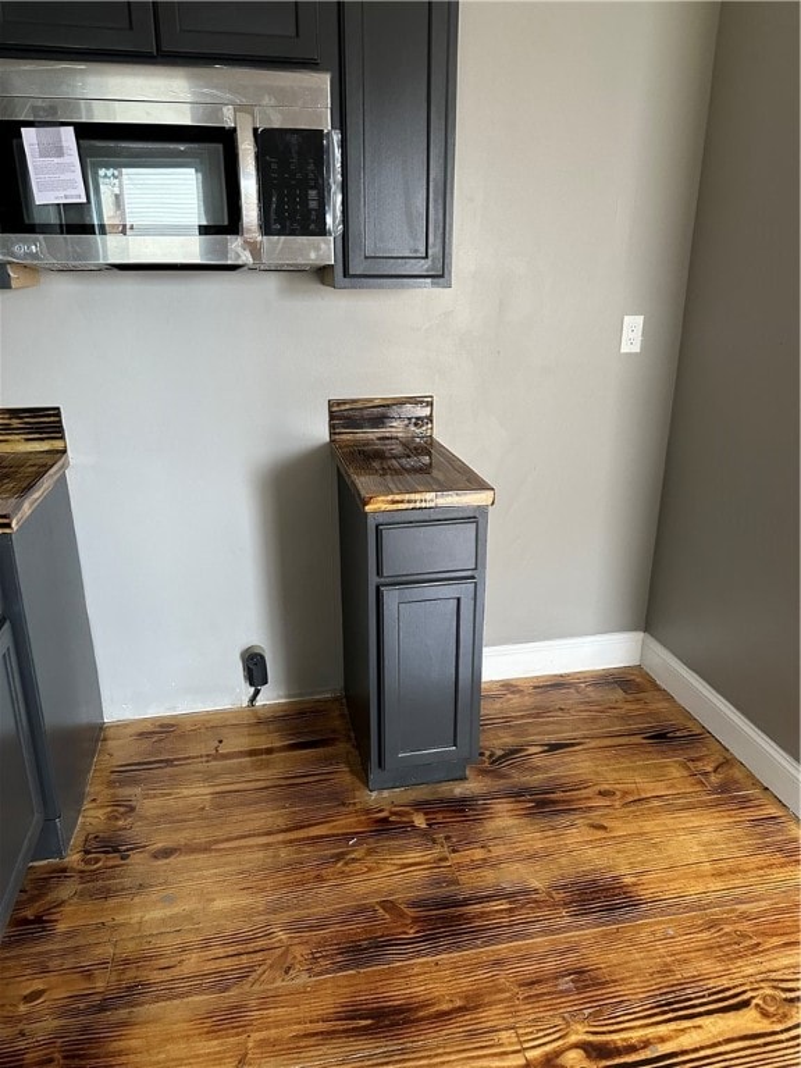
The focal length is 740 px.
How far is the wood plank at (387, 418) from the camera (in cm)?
230.5
